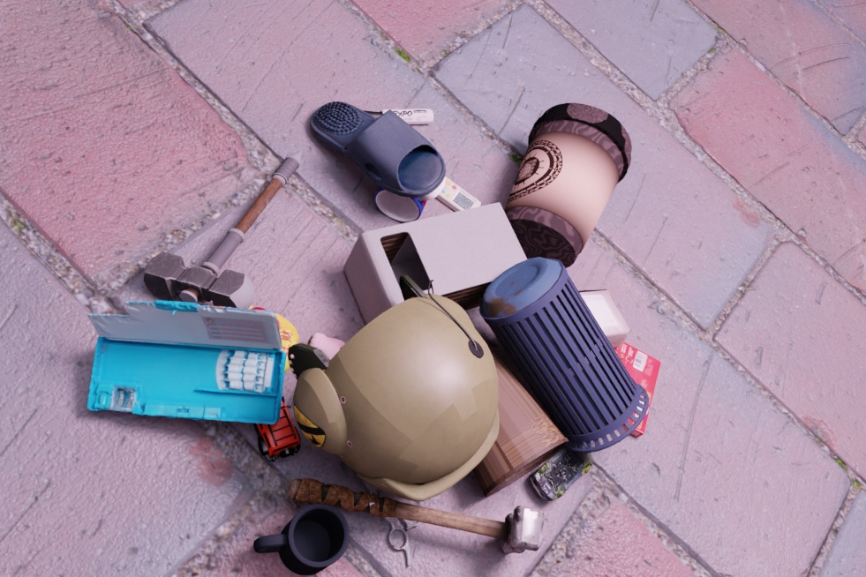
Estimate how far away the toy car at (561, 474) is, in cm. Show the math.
Opposite edges: (540, 498), (588, 453)
True size ≈ 9.2 cm
Apparent size = √((588 − 540)² + (498 − 453)²) = 66 px
Focal length ≈ 810 px
Distance from the camera = focal length × true size / apparent size = 810 × 9.2 / 66 = 112.9 cm
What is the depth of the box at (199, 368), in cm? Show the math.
Opposite edges: (93, 353), (285, 368)
True size ≈ 23.1 cm
Apparent size = √((285 − 93)² + (368 − 353)²) = 193 px
Distance from the camera = focal length × true size / apparent size = 810 × 23.1 / 193 = 96.9 cm
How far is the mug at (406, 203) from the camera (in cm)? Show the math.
Opposite edges: (374, 196), (439, 192)
True size ≈ 9.9 cm
Apparent size = √((439 − 374)² + (196 − 192)²) = 65 px
Distance from the camera = focal length × true size / apparent size = 810 × 9.9 / 65 = 123.4 cm
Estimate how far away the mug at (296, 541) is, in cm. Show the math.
Opposite edges: (258, 553), (328, 505)
True size ≈ 10.0 cm
Apparent size = √((328 − 258)² + (553 − 505)²) = 85 px
Distance from the camera = focal length × true size / apparent size = 810 × 10.0 / 85 = 95.3 cm
